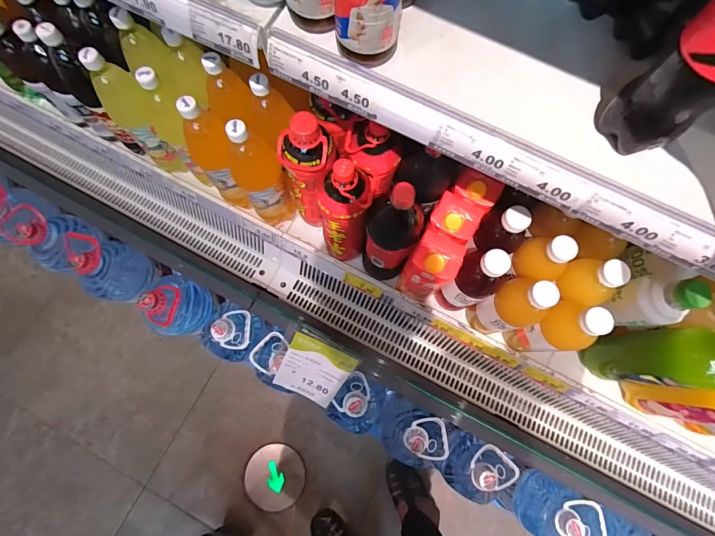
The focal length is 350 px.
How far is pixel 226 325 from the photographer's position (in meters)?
0.800

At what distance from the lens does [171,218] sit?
33.04 inches

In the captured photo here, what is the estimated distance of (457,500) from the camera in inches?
39.21

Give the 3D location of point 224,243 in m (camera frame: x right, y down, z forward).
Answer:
(-0.326, -0.061, 0.847)

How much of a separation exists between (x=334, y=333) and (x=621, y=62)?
0.675 metres

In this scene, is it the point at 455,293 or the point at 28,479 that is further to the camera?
the point at 28,479

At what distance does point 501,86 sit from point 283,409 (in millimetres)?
984

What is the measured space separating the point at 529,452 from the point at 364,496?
48.0 centimetres

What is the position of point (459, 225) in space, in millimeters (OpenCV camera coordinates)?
(158, -66, 539)

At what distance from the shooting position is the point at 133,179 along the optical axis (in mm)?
814

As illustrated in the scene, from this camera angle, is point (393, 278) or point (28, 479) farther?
point (28, 479)

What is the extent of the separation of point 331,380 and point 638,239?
58.2 cm

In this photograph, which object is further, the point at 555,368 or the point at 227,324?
the point at 227,324

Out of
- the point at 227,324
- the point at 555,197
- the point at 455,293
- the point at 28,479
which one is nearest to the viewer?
the point at 555,197

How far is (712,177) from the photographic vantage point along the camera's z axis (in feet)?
1.174

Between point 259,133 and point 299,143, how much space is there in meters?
0.099

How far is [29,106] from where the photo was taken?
75.8 cm

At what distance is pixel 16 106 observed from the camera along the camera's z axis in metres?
0.774

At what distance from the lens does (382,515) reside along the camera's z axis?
98.0 cm

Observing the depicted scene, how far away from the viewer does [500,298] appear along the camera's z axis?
58.6 cm

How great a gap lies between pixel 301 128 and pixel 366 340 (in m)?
0.495

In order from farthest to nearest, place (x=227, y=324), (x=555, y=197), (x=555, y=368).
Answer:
(x=227, y=324) → (x=555, y=368) → (x=555, y=197)

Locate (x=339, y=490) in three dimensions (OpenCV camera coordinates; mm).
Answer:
(-54, 648, 1008)
